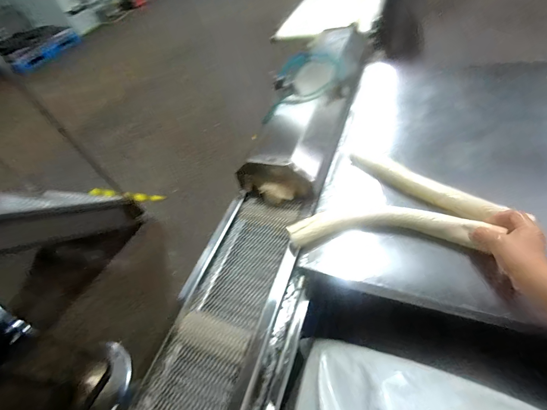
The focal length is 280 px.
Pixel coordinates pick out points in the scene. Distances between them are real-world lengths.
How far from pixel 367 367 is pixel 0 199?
79.46 inches

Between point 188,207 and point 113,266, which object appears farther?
point 188,207

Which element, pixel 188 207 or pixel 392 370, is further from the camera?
pixel 188 207

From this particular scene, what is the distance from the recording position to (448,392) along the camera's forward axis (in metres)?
0.449

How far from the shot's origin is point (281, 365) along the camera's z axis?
56.3cm

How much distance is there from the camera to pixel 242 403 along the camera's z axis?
1.511ft

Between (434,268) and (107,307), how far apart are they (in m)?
1.686

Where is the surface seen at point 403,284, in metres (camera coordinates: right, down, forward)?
(0.233, 0.144, 0.512)

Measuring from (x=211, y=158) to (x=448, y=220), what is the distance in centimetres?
217.6

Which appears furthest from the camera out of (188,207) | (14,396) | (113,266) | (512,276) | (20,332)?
(188,207)

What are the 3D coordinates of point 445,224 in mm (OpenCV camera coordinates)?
(311, 34, 513)

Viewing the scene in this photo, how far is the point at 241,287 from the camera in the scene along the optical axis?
59.2cm

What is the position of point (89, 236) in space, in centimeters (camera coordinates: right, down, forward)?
(-108.2, 18.5, 166.5)

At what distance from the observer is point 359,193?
0.653 m

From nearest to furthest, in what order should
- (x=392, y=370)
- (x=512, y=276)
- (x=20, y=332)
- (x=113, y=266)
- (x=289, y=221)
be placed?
(x=512, y=276)
(x=392, y=370)
(x=289, y=221)
(x=20, y=332)
(x=113, y=266)

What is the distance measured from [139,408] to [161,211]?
1.560 metres

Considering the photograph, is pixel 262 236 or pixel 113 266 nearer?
pixel 262 236

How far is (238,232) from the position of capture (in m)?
0.688

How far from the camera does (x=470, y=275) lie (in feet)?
1.650

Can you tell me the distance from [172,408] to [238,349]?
0.454 ft

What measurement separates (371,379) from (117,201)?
1723mm

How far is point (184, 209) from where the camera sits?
6.729ft

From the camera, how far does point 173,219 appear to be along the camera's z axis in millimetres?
1962
